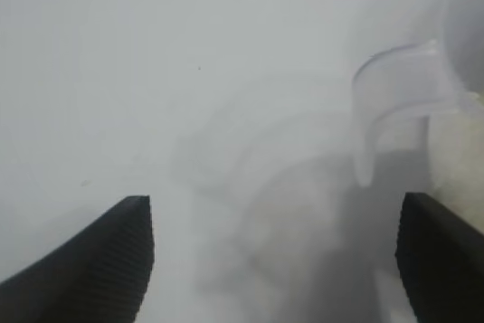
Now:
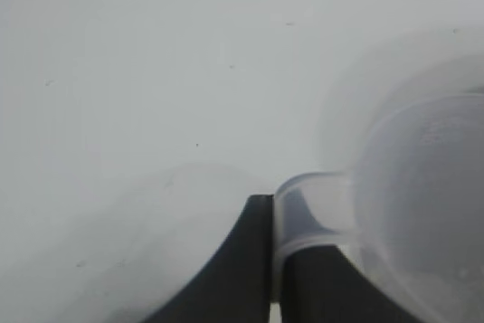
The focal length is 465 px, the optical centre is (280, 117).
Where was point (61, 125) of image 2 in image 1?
[65, 57]
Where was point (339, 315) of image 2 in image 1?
on the gripper
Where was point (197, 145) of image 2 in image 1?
[197, 65]
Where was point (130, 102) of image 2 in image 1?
[131, 29]
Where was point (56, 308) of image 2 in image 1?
[59, 227]
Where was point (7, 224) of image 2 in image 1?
[15, 153]
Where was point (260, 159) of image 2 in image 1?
[261, 74]
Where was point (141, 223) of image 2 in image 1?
[140, 144]
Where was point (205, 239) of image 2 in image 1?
[204, 156]
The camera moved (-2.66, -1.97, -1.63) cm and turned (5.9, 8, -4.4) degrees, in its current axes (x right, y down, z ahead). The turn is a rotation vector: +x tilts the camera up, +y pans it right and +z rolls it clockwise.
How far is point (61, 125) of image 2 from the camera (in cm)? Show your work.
Match in image 1: (65, 57)
Lens distortion: small
Without the rotation = (65, 57) rotated by (-5.9, -8, 4.4) degrees = (-13, 82)
Disparity in x = -13 - 61 = -74 px
Pixels from centre = -13 - 280 = -293 px
Depth = (focal length * move right - pixels from centre * move ahead) / disparity = (465 * (-2.66) - (-293) * (-1.63)) / (-74) = (-1236.9 - 477.59) / (-74) = -1714.49 / (-74) = 23.2 cm
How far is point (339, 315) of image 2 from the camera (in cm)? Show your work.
Match in image 1: it moves with the camera, so can't triangulate
Depth by eye: about 6.8 cm
